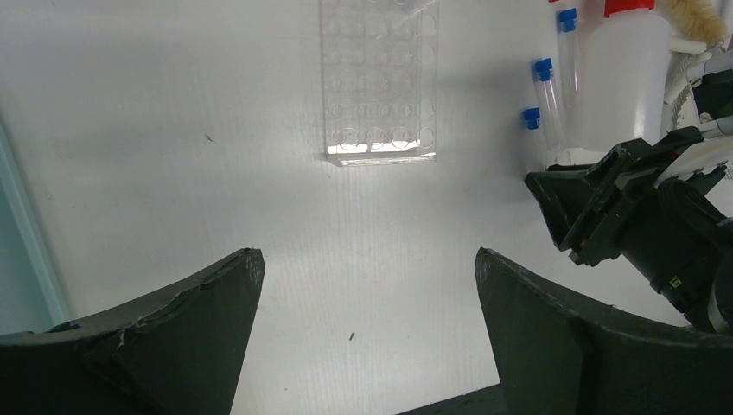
forward reach from the fingertips to the white squeeze bottle at <627, 47>	21.2 cm
the white squeeze bottle at <627, 47> lateral side vs the fingertips	right
